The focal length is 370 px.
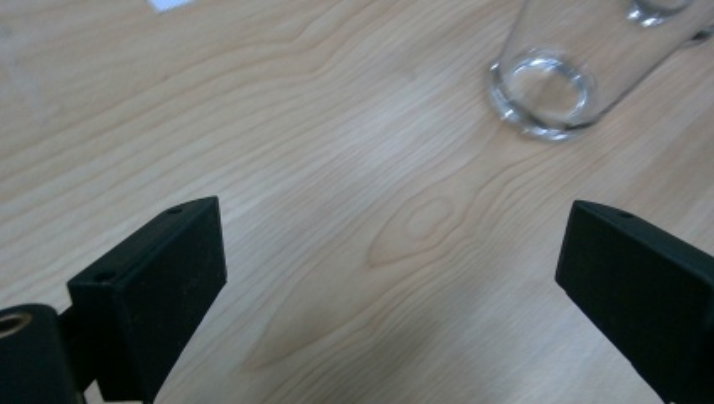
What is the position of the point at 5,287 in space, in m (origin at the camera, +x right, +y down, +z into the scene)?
(-0.124, 0.030, 0.129)

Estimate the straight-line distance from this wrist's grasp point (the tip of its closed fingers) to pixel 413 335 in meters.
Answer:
0.046

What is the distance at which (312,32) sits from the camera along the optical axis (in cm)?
19.7

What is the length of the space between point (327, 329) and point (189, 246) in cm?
6.9

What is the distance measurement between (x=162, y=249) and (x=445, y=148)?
0.131m

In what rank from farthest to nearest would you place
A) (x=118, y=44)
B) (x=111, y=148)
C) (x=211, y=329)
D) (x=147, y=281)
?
(x=118, y=44) → (x=111, y=148) → (x=211, y=329) → (x=147, y=281)

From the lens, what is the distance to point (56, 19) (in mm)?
188

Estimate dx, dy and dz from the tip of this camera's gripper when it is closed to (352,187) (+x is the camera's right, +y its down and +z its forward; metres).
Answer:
(-0.011, -0.014, 0.043)

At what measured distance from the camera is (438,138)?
17.1 centimetres

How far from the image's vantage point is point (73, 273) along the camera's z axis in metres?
0.132

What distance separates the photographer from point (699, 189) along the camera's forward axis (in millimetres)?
170

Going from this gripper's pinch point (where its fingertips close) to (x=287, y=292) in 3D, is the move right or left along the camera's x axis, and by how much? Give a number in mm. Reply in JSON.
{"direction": "left", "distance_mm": 35}

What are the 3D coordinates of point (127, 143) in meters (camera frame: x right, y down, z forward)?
(-0.100, -0.025, 0.158)

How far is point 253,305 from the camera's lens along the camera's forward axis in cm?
13.2

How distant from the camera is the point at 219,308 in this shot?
130 mm

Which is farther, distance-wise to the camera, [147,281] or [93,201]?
[93,201]

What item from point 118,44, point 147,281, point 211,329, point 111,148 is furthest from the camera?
point 118,44

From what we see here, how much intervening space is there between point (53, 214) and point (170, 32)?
107 millimetres

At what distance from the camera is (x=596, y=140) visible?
0.178m

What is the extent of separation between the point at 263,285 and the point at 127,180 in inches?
2.90

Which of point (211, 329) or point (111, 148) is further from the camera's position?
point (111, 148)

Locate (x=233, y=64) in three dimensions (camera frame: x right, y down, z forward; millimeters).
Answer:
(-62, -69, 182)

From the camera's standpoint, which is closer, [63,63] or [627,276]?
[627,276]

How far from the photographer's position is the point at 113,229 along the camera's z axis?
141 millimetres

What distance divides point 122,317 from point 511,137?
0.169 metres

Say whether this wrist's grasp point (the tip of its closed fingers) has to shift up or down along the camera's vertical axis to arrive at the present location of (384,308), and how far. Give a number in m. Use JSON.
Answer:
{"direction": "down", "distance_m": 0.032}

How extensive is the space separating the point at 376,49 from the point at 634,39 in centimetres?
11.3
